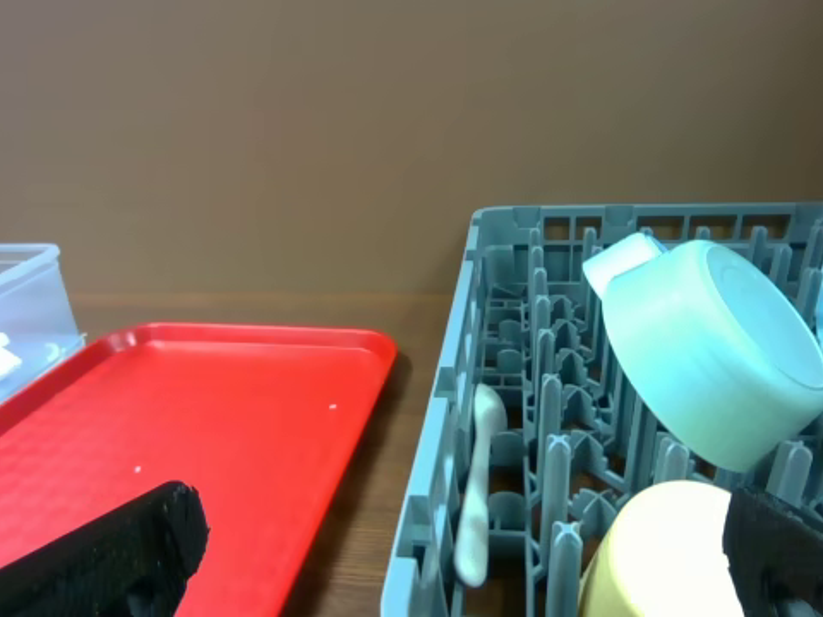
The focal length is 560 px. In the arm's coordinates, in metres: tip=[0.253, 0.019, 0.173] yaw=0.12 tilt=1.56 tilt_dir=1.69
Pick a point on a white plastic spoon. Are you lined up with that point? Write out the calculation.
White plastic spoon: at (491, 419)
Where the gripper would land if lowered vertically: below the picture
Error right in the picture ~ 0.014 m
Error up in the picture ~ 0.227 m
Picture right, in the arm's axes = (cos(yaw), sin(yaw)) = (cos(0.12), sin(0.12)) = (0.993, 0.120)
Picture up, in the arm's axes = (-sin(yaw), cos(yaw)) = (-0.120, 0.993)
Move = error right * picture right + error up * picture up = 0.014 * (0.993, 0.120) + 0.227 * (-0.120, 0.993) = (-0.013, 0.227) m
Goal = tip + move = (0.253, 0.019) + (-0.013, 0.227) = (0.240, 0.246) m
Distance to move = sqrt((-0.013)**2 + 0.227**2) = 0.227 m
Lined up (within 0.02 m)? 0.227 >= 0.02, so no
